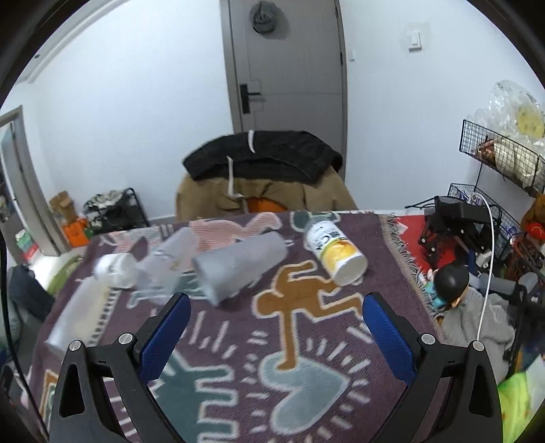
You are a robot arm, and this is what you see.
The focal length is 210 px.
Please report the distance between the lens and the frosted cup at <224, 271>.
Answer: Close to 28.6 cm.
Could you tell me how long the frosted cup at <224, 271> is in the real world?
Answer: 16.0 cm end to end.
